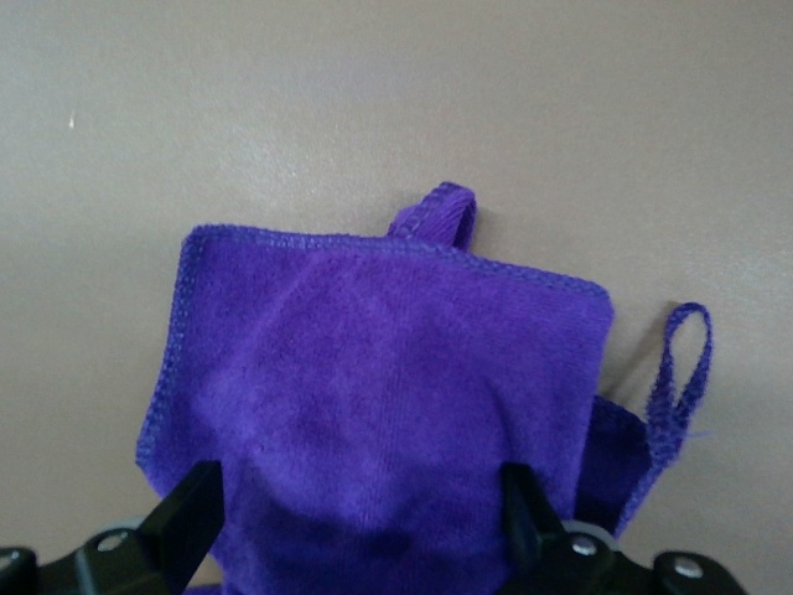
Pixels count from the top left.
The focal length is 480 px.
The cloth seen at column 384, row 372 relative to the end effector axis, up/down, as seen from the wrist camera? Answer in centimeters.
4 cm up
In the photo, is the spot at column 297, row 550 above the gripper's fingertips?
no
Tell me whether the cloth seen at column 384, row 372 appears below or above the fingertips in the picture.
above
